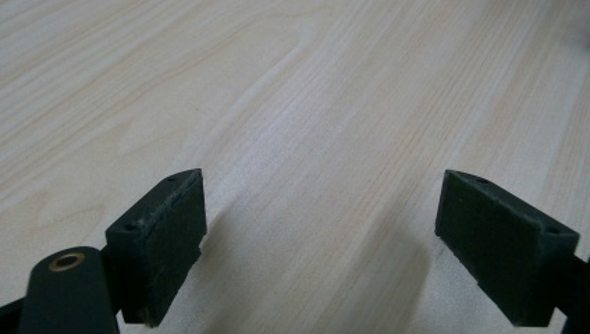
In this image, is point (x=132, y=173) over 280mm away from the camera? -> No
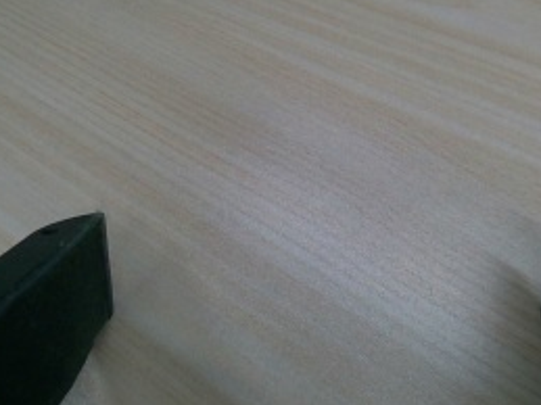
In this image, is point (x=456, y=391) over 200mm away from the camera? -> No
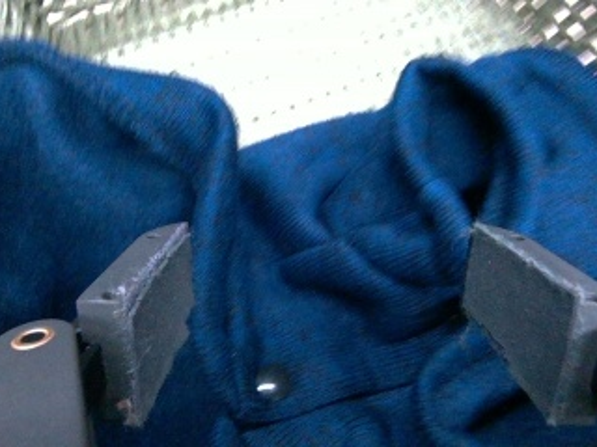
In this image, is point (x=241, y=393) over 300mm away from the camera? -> No
